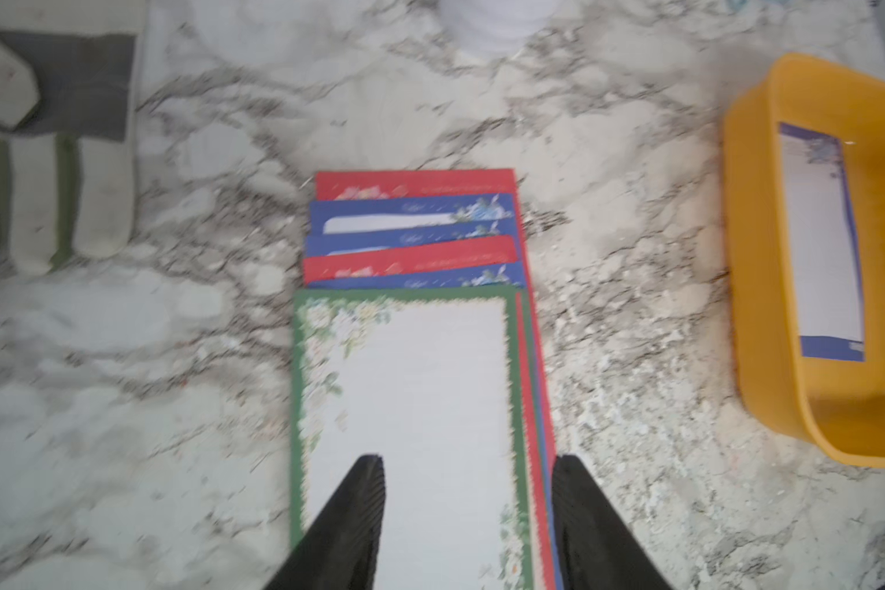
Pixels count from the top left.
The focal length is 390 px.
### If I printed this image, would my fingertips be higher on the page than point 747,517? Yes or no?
Yes.

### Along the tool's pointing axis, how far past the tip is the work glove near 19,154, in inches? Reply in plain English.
The work glove near 19,154 lies ahead of the gripper tips, along the gripper axis, by 7.3 in.

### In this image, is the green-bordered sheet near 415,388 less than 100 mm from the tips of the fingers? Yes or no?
no

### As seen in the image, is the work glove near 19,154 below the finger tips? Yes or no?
No.

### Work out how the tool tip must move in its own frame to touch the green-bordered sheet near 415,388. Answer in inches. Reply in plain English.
In the end effector's frame, the offset from the fingertips to the green-bordered sheet near 415,388 is 1.4 in left, 5.1 in down and 6.0 in forward.

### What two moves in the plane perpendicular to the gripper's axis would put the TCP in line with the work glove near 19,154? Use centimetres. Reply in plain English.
The sideways and vertical offset from the gripper's axis to the work glove near 19,154 is 28.5 cm left and 2.7 cm up.

